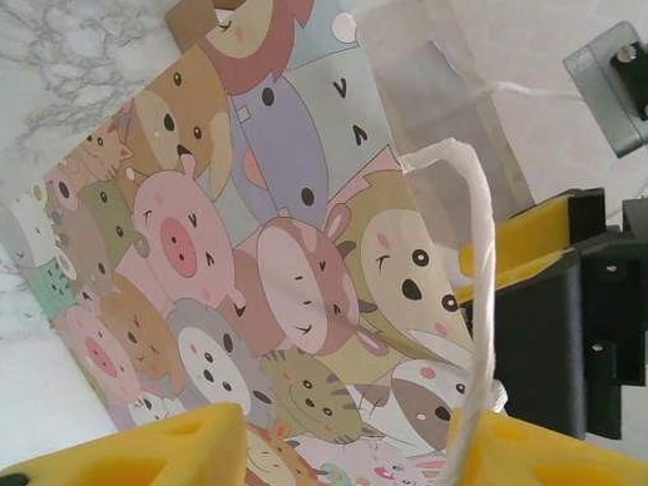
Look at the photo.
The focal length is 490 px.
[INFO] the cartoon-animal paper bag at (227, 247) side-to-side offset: 5 cm left.
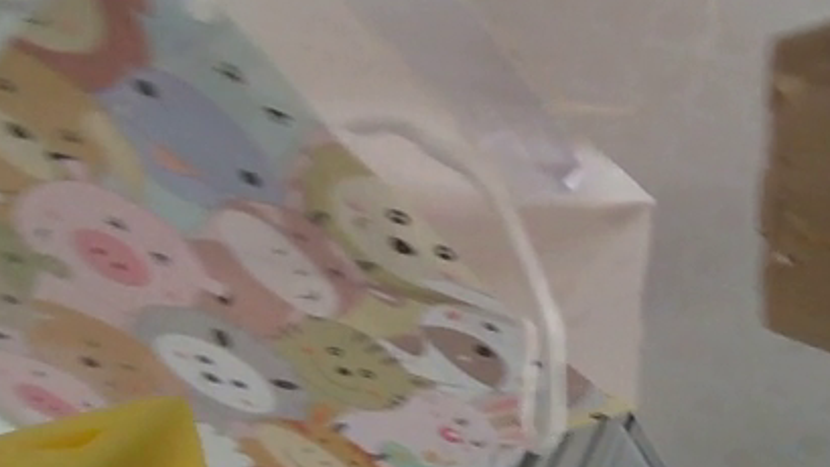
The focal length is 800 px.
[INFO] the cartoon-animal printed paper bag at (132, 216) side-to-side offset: 12 cm left.
